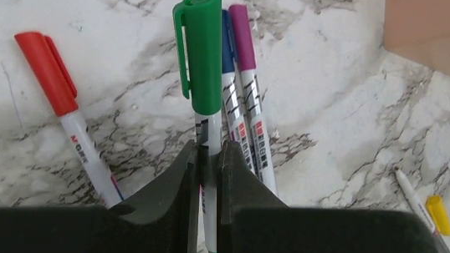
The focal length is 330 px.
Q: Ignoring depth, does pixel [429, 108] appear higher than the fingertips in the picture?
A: yes
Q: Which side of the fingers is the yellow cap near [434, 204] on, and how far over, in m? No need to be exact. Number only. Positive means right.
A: 0.20
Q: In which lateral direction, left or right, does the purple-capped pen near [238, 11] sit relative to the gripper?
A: right
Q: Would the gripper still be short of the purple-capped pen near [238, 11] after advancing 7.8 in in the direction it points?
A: no
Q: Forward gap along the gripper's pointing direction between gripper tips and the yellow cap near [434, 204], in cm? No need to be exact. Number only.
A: 4
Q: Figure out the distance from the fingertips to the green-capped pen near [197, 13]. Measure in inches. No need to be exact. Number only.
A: 3
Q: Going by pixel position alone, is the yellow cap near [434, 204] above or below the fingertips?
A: below
